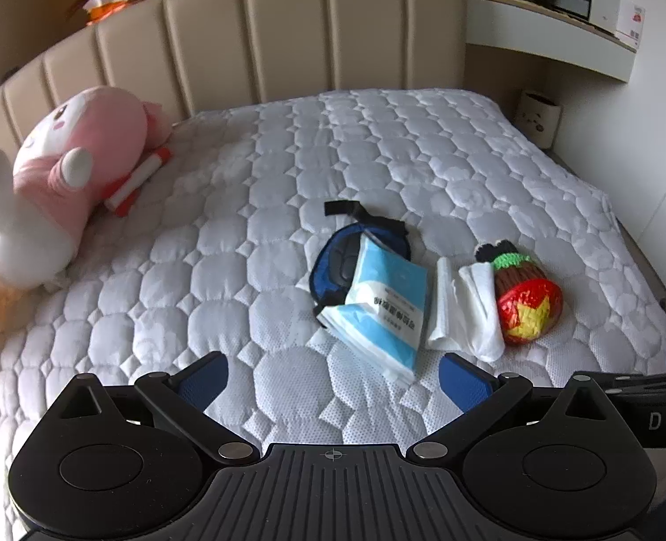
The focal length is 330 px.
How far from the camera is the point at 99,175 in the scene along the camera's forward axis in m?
0.414

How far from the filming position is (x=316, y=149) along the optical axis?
21.18 inches

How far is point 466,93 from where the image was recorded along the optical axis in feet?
2.333

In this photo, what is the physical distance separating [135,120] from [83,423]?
58.5cm

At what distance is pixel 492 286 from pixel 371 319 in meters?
0.129

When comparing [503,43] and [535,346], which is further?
[503,43]

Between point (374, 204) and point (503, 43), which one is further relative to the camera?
point (503, 43)

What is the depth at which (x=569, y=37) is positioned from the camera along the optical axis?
0.701 meters

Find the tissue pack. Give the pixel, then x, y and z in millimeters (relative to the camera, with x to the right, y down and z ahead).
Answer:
[382, 306], at (41, 30, 274)

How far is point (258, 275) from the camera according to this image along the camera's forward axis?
0.375m

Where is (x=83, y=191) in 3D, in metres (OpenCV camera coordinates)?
(-0.374, -0.120, 0.383)

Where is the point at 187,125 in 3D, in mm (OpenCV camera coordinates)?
(-331, -332, 656)

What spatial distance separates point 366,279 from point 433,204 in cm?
20.7

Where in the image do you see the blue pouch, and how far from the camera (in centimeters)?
[336,265], 35.3 centimeters

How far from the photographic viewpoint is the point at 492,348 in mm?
270

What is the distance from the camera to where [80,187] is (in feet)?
1.138

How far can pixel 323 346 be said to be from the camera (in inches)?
12.36

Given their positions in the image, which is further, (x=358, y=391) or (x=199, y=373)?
(x=358, y=391)

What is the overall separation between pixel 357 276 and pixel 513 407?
0.749ft
